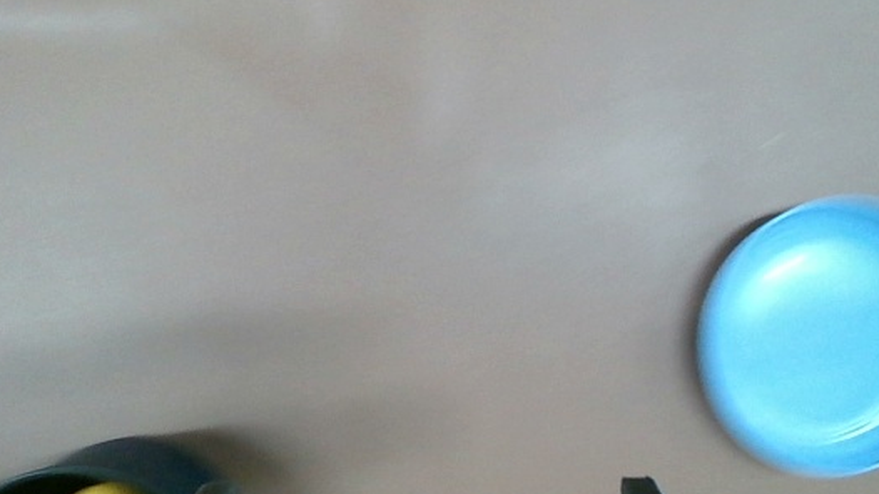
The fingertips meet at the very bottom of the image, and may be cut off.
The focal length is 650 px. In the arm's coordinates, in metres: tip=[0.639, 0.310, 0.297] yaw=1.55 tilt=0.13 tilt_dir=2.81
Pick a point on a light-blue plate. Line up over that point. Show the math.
Light-blue plate: pixel (843, 317)
Going straight down, the gripper lands at: (439, 340)
Offset right in the picture ~ 0.303 m
Offset up in the picture ~ 0.011 m
Picture right, in the arm's axes = (cos(yaw), sin(yaw)) = (cos(1.55), sin(1.55)) = (0.021, 1.000)
Picture up, in the arm's axes = (-sin(yaw), cos(yaw)) = (-1.000, 0.021)
Move = offset right * picture right + offset up * picture up = 0.303 * (0.021, 1.000) + 0.011 * (-1.000, 0.021) = (-0.005, 0.303) m
New position = tip + move = (0.639, 0.310) + (-0.005, 0.303) = (0.634, 0.613) m
Distance to move = sqrt((-0.005)**2 + 0.303**2) = 0.303 m
Lined up to begin with (within 0.02 m)? 0.303 >= 0.02, so no
